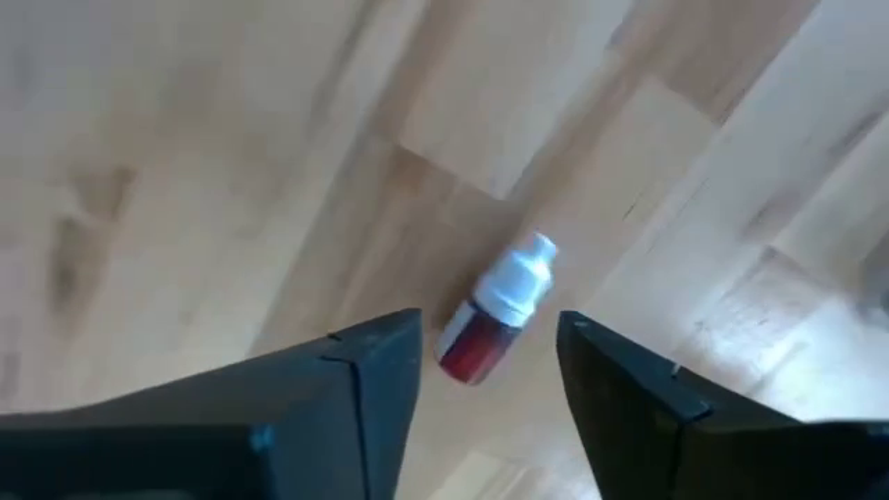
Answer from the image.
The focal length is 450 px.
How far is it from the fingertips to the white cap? ~2.2cm.
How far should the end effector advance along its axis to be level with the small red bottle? ~1.9cm.
